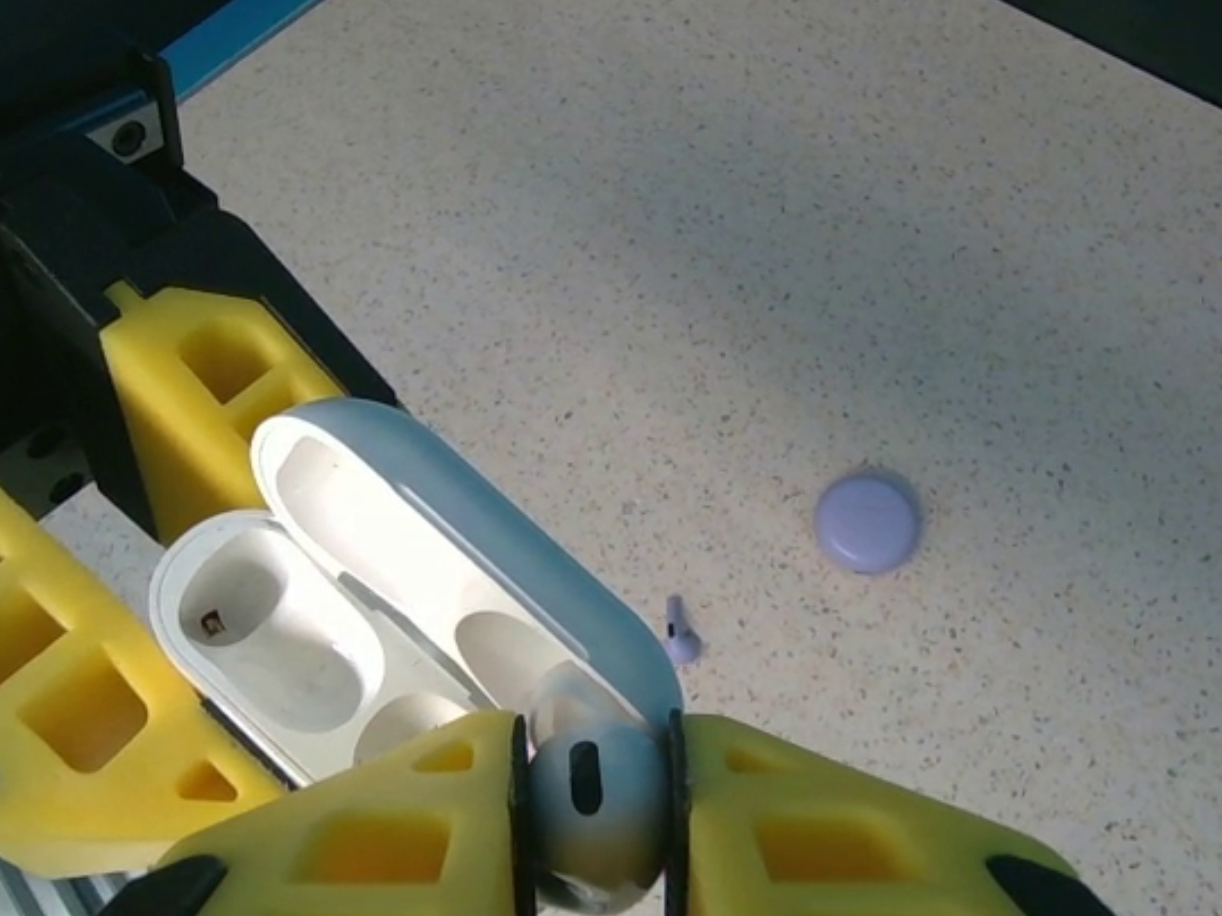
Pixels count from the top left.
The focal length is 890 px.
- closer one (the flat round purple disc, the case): the case
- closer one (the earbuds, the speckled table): the earbuds
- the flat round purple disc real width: 2.0 inches
